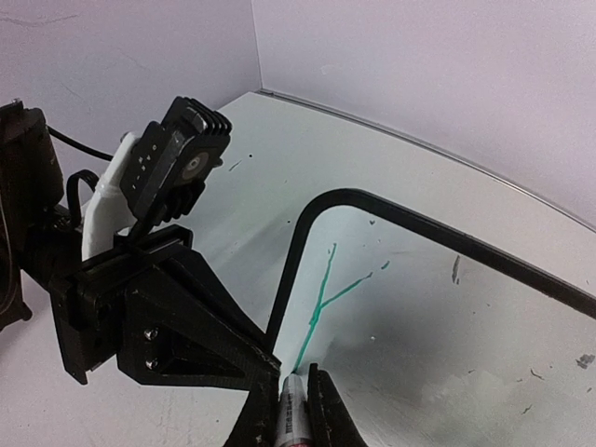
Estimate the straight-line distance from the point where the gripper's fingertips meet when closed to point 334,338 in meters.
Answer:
0.031

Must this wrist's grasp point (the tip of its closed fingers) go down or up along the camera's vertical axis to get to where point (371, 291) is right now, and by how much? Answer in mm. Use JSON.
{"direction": "up", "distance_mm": 28}

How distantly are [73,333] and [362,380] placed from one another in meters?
0.129

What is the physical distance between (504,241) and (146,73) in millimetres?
556

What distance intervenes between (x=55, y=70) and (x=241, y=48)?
35.6 cm

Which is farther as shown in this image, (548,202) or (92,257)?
(548,202)

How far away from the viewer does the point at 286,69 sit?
0.576 m

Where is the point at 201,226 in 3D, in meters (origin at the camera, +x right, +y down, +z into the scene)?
(-0.106, 0.002, 0.370)

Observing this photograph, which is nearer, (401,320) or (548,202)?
(401,320)

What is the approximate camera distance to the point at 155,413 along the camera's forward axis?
0.747 ft

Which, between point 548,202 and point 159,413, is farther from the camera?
point 548,202

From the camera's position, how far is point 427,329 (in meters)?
0.100

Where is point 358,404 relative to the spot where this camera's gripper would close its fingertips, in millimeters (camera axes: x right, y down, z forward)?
(26, 25, 25)

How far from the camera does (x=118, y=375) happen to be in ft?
0.822

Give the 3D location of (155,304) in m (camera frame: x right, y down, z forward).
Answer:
(-0.059, 0.035, 0.129)

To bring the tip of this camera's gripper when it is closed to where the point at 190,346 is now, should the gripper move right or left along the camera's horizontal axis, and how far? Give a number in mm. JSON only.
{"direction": "left", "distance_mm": 55}

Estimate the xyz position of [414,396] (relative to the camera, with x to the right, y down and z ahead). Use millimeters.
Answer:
(47, 66, 105)

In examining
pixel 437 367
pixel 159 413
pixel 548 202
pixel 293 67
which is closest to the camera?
pixel 437 367

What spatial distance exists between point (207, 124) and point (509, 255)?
11.9cm

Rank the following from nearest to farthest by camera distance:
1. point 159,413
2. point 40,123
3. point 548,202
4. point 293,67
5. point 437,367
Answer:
point 437,367 < point 40,123 < point 159,413 < point 548,202 < point 293,67

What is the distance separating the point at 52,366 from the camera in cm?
25.3

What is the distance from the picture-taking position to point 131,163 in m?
0.124

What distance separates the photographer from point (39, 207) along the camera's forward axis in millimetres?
149

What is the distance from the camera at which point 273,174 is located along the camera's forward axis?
424mm

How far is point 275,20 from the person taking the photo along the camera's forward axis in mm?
513

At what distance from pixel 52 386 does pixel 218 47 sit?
577mm

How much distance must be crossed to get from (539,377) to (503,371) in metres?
0.015
